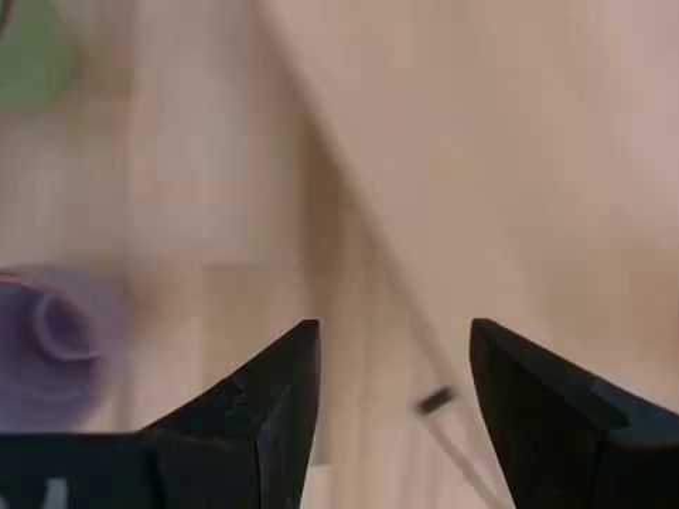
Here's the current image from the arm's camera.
### How far back from the lens is the surface at (x=601, y=192)?
a) 0.390 metres b) 0.207 metres c) 0.110 metres d) 0.058 metres
b

### Camera-to-surface at (x=426, y=318) range?
a) 1.816 metres b) 0.863 metres c) 0.410 metres d) 0.195 metres
d

### If you measured from the camera, would the surface at (x=340, y=358) or the surface at (x=563, y=57) be closer?
a) the surface at (x=563, y=57) b) the surface at (x=340, y=358)
a

### Checking: how far is the surface at (x=381, y=474) from my camera right now?
a) 0.526 metres b) 0.355 metres
b

### How far is the surface at (x=23, y=393) from me, looking through this camera?
a) 0.241 metres b) 0.120 metres c) 0.486 metres
a

